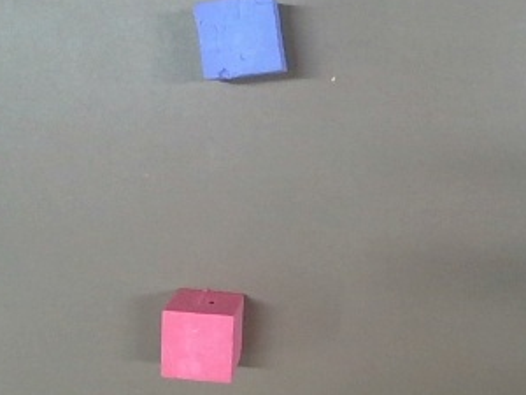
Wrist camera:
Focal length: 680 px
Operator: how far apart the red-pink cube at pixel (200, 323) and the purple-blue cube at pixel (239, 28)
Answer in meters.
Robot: around 0.240 m
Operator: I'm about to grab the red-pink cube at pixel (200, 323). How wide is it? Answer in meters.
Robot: around 0.065 m
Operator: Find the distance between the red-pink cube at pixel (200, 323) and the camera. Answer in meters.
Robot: around 0.561 m
